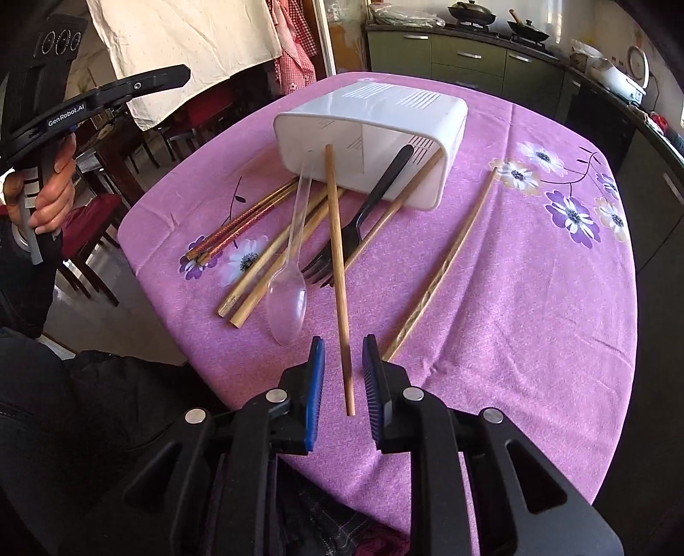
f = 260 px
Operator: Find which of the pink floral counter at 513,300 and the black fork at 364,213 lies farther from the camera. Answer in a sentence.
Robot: Of the pink floral counter at 513,300 and the black fork at 364,213, the camera is farther from the black fork.
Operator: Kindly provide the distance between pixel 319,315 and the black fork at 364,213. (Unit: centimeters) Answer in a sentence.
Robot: The estimated distance from the black fork at 364,213 to pixel 319,315 is 8.4 centimeters.
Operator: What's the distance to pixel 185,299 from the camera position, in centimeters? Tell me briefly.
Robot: The camera sees pixel 185,299 at a depth of 18.4 centimeters.
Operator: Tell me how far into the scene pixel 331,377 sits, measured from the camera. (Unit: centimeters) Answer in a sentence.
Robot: In this image, the depth of pixel 331,377 is roughly 14.1 centimeters.
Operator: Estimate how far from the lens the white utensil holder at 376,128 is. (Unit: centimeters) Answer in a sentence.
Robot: Looking through the camera, the white utensil holder at 376,128 is about 15.6 centimeters away.
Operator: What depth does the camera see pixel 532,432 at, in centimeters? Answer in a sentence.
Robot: From the viewpoint of this photo, pixel 532,432 is 10.2 centimeters away.
